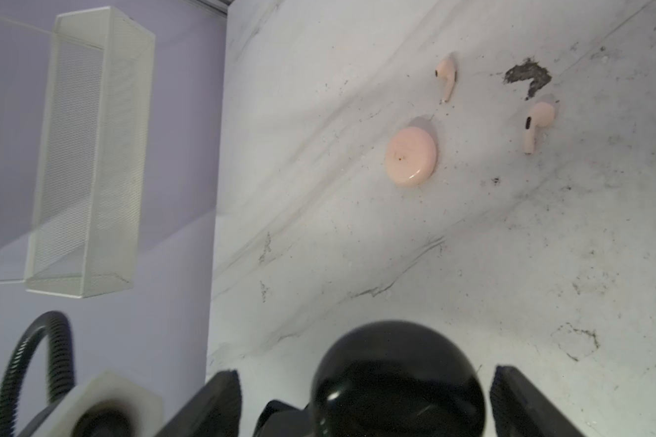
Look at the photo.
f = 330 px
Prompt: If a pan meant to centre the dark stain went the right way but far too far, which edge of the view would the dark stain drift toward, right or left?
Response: Left

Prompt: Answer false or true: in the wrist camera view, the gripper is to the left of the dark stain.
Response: True

